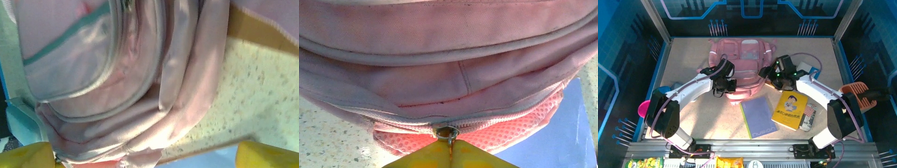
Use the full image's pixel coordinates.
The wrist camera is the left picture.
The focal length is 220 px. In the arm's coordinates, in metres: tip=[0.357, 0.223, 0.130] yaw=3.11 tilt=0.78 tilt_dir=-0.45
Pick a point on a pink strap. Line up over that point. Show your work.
Pink strap: pixel (273, 10)
Spot straight below the gripper: (239, 95)
Offset right in the picture ≈ 0.023 m
Offset up in the picture ≈ 0.065 m
Picture right, in the arm's axes = (cos(yaw), sin(yaw)) = (cos(3.11), sin(3.11)) = (-1.000, 0.032)
Picture up, in the arm's axes = (-sin(yaw), cos(yaw)) = (-0.032, -1.000)
Move = offset right × picture right + offset up × picture up = 0.023 × (-1.000, 0.032) + 0.065 × (-0.032, -1.000) = (-0.025, -0.064) m
Goal = tip + move = (0.357, 0.223) + (-0.025, -0.064) = (0.332, 0.159) m
Distance to move = √((-0.025)² + (-0.064)²) = 0.069 m
Lined up before moving (within 0.02 m)? 0.069 ≥ 0.02, so no
